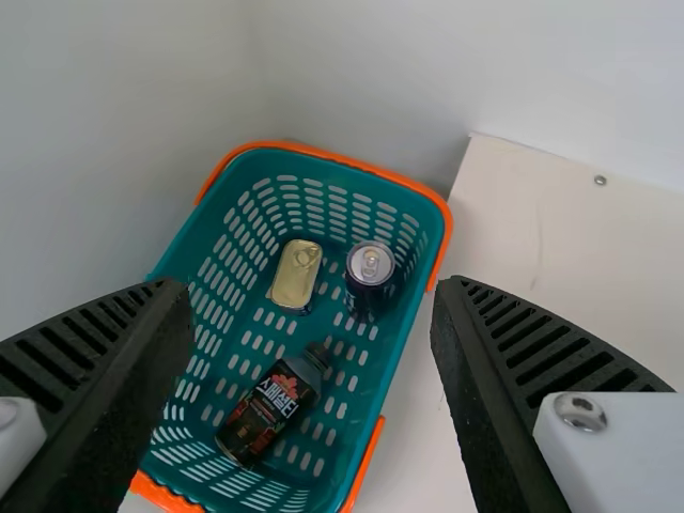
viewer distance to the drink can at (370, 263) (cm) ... 47.0
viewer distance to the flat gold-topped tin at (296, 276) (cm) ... 57.5
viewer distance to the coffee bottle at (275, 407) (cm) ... 48.3
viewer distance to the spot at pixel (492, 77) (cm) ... 48.7
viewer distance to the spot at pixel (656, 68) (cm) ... 40.9
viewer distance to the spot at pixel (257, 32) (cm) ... 56.0
